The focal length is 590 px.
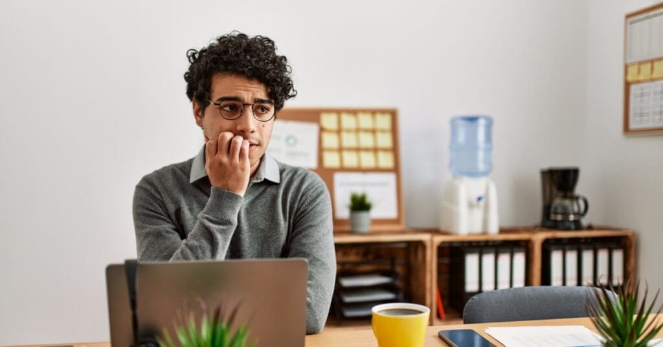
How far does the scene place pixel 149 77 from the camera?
2666mm

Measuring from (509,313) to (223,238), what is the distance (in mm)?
707

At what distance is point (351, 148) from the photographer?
2.80 m

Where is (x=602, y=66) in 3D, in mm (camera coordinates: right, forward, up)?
(1357, 2969, 537)

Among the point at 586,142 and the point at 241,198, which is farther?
the point at 586,142

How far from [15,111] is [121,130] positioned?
17.3 inches

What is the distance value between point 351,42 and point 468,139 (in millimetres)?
733

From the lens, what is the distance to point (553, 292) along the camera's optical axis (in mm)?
1480

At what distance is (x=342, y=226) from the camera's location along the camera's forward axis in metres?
2.70

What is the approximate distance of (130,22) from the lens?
8.65 ft

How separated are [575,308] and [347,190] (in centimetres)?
142

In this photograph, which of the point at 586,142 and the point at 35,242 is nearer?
the point at 35,242

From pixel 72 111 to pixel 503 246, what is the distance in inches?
79.8

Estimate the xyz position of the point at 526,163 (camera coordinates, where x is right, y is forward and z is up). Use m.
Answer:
(1.00, 3.04, 0.05)

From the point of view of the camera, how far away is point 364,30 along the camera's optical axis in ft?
9.38

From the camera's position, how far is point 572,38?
10.0ft

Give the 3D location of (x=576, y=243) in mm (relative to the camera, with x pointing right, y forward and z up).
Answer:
(1135, 2746, -322)

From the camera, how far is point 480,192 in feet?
8.87

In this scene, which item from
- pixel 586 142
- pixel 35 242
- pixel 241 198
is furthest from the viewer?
pixel 586 142

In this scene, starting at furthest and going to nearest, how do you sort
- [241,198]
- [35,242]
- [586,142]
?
[586,142]
[35,242]
[241,198]

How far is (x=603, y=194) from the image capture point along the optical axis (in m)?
3.00

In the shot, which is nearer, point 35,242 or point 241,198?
point 241,198

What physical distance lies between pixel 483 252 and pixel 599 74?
1.14 metres
